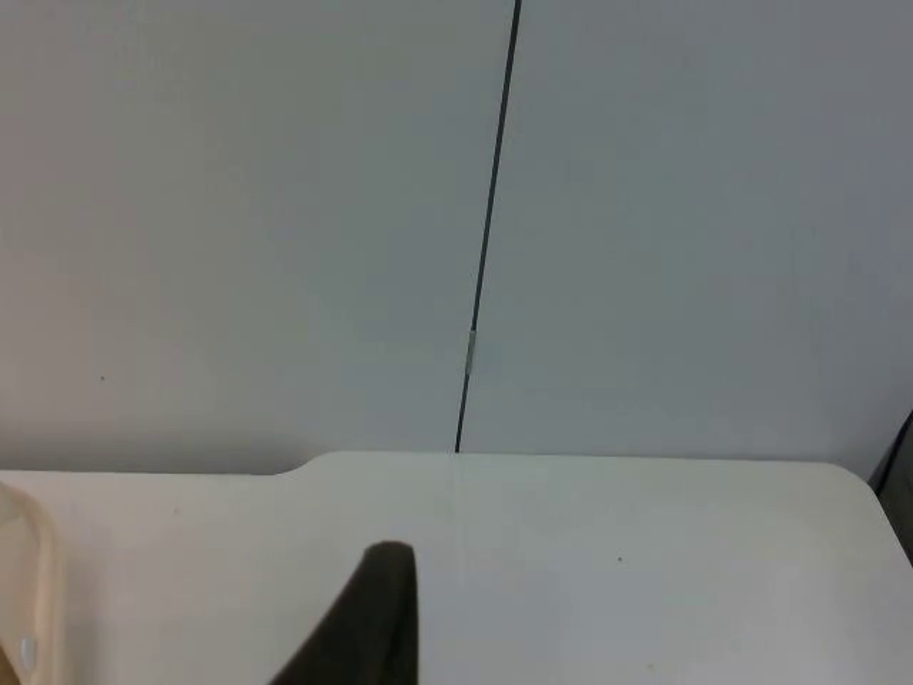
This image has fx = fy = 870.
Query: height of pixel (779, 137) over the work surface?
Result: Approximately 0.322 metres
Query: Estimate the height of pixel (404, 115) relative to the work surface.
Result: Approximately 0.322 metres
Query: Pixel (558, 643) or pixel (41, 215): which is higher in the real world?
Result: Pixel (41, 215)
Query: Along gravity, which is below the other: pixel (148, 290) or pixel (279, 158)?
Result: Pixel (148, 290)
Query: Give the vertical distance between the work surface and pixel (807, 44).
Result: Approximately 0.385 metres
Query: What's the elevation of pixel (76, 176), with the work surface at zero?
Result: Approximately 0.263 metres
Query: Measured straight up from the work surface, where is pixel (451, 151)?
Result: Approximately 0.298 metres
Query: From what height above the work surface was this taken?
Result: Approximately 0.573 metres
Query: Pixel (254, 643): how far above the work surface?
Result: Approximately 0.000 metres
